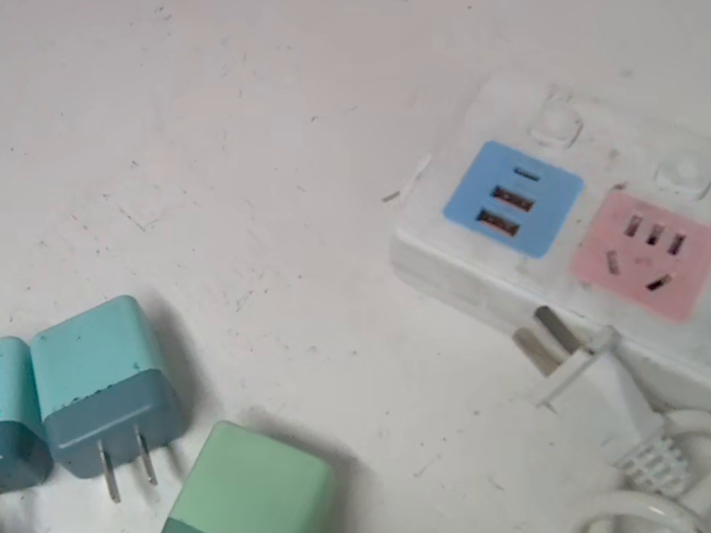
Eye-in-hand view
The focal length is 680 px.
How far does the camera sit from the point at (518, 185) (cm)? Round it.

About 24 centimetres.

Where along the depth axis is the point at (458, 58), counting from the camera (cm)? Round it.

I'd estimate 31 centimetres.

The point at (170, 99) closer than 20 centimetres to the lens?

No.

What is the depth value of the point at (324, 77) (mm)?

About 309 millimetres.

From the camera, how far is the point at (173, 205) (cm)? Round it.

I'd say 28 centimetres.

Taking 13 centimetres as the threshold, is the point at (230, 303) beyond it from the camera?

Yes.

